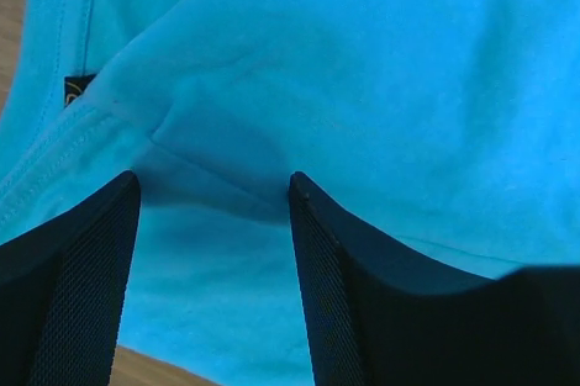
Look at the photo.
Carrying the cloth seen at (372,6) to the small black label seen at (75,85) means a horizontal move to the left in the frame.
the on-screen vertical direction for getting the small black label seen at (75,85) to the cloth seen at (372,6) is up
